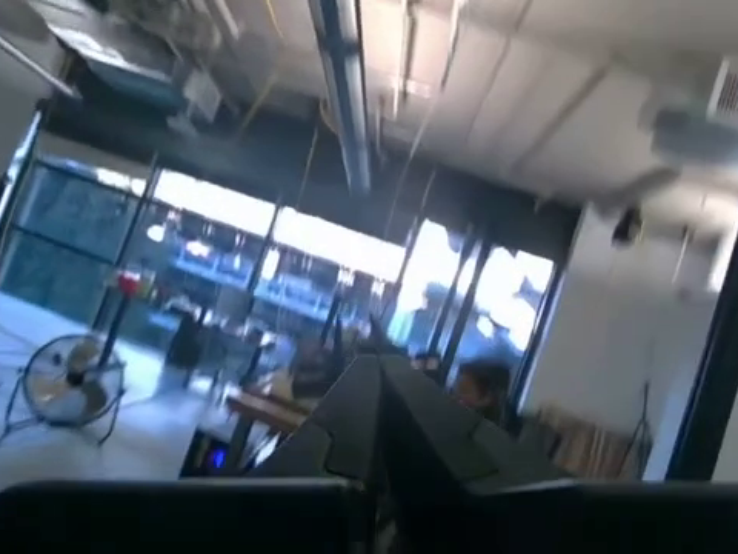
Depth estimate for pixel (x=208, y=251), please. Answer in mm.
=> 4704 mm
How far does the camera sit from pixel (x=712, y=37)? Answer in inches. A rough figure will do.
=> 100 in
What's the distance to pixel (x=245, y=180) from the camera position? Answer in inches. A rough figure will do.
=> 187 in
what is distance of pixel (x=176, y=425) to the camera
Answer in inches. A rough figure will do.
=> 147 in
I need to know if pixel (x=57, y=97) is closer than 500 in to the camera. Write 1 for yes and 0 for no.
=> 1
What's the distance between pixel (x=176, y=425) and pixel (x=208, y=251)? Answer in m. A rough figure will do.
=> 1.69 m
